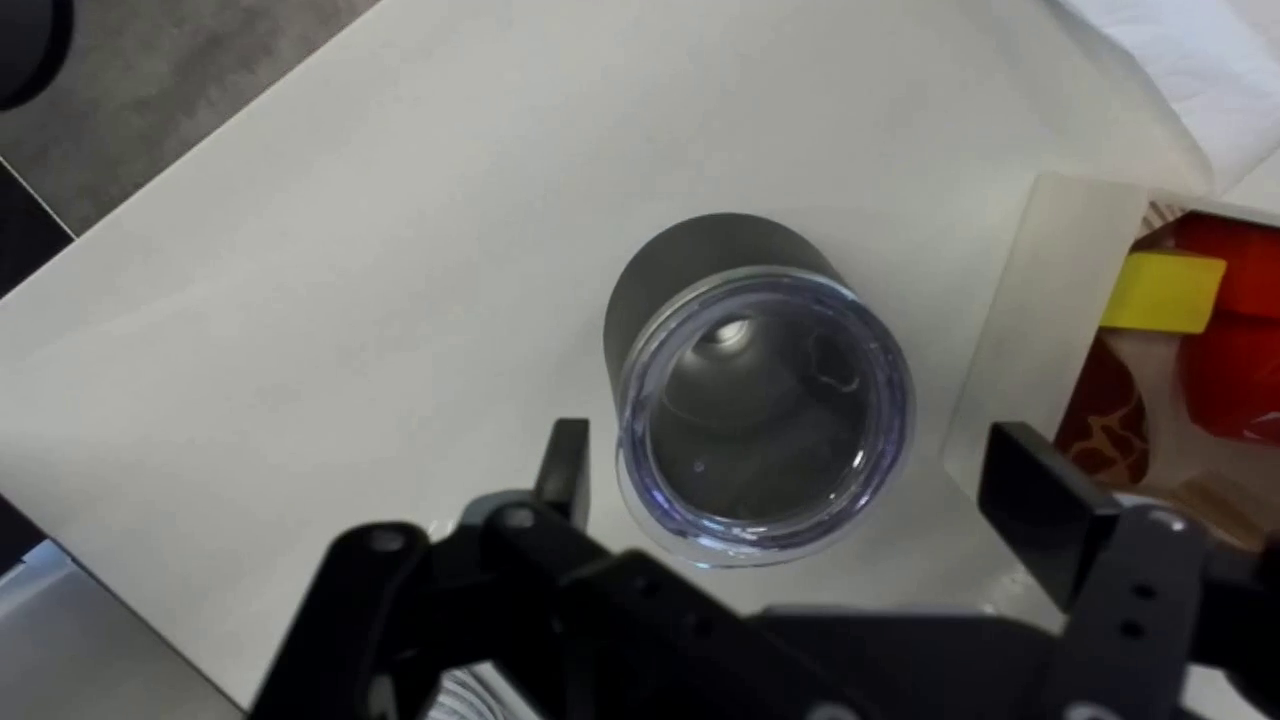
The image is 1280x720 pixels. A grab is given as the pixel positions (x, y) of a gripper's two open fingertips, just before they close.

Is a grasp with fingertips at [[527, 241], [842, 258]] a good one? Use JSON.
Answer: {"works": false, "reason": "finger_hits_object"}

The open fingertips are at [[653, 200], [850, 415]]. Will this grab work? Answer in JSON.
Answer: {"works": false, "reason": "finger_hits_object"}

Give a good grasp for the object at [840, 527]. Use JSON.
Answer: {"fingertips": [[589, 367], [888, 291]]}

